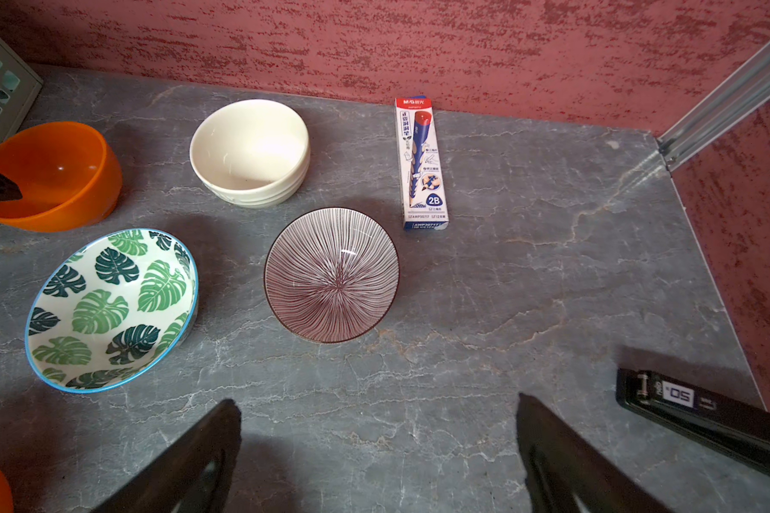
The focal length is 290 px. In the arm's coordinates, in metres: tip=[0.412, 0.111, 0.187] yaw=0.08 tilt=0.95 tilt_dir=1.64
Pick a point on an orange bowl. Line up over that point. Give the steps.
Orange bowl: at (57, 159)
Spot straight below the gripper: (370, 414)
Offset right in the image ≈ -0.339 m
Offset up in the image ≈ 0.223 m
Image right, in the arm's axes = (cos(yaw), sin(yaw)) = (cos(0.08), sin(0.08)) = (0.997, 0.080)
Image up, in the arm's axes = (-sin(yaw), cos(yaw)) = (-0.080, 0.997)
Move = offset right × image right + offset up × image up = -0.339 × (0.997, 0.080) + 0.223 × (-0.080, 0.997) = (-0.356, 0.195) m
Goal = tip + move = (0.412, 0.111) + (-0.356, 0.195) = (0.056, 0.306) m
Length of the move = √((-0.356)² + 0.195²) = 0.406 m
Lined up before moving (within 0.02 m)? 0.406 ≥ 0.02, so no
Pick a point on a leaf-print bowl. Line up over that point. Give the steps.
Leaf-print bowl: at (114, 308)
Spot straight below the gripper: (370, 414)
Offset right in the image ≈ -0.237 m
Offset up in the image ≈ 0.078 m
Image right, in the arm's axes = (cos(yaw), sin(yaw)) = (cos(0.08), sin(0.08)) = (0.997, 0.080)
Image up, in the arm's axes = (-sin(yaw), cos(yaw)) = (-0.080, 0.997)
Move = offset right × image right + offset up × image up = -0.237 × (0.997, 0.080) + 0.078 × (-0.080, 0.997) = (-0.243, 0.059) m
Goal = tip + move = (0.412, 0.111) + (-0.243, 0.059) = (0.169, 0.170) m
Length of the move = √((-0.243)² + 0.059²) = 0.250 m
Lined up before moving (within 0.02 m)? 0.250 ≥ 0.02, so no
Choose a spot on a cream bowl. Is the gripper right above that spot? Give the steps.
Cream bowl: at (251, 140)
Spot straight below the gripper: (370, 414)
Offset right in the image ≈ -0.139 m
Offset up in the image ≈ 0.256 m
Image right, in the arm's axes = (cos(yaw), sin(yaw)) = (cos(0.08), sin(0.08)) = (0.997, 0.080)
Image up, in the arm's axes = (-sin(yaw), cos(yaw)) = (-0.080, 0.997)
Move = offset right × image right + offset up × image up = -0.139 × (0.997, 0.080) + 0.256 × (-0.080, 0.997) = (-0.159, 0.244) m
Goal = tip + move = (0.412, 0.111) + (-0.159, 0.244) = (0.253, 0.355) m
Length of the move = √((-0.159)² + 0.244²) = 0.291 m
Lined up (within 0.02 m)? 0.291 ≥ 0.02, so no
